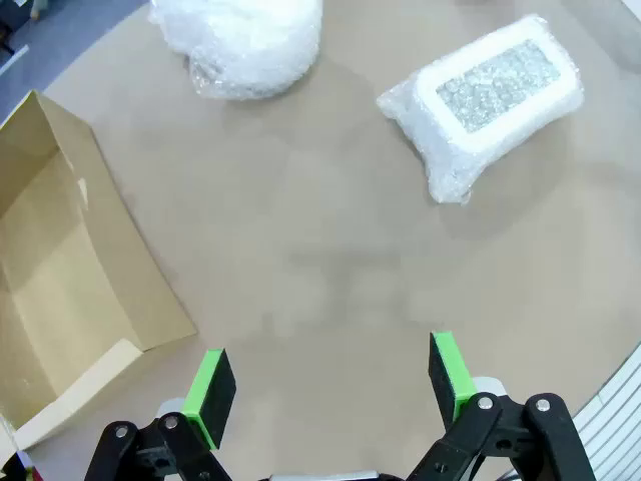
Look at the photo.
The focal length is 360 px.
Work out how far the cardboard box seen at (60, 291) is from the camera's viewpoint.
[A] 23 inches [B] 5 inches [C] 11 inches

[C]

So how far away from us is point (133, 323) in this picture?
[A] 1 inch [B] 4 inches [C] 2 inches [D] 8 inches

[D]

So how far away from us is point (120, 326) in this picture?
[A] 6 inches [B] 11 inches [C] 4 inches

[B]

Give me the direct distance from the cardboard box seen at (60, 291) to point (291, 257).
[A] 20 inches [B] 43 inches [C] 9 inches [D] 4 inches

[C]

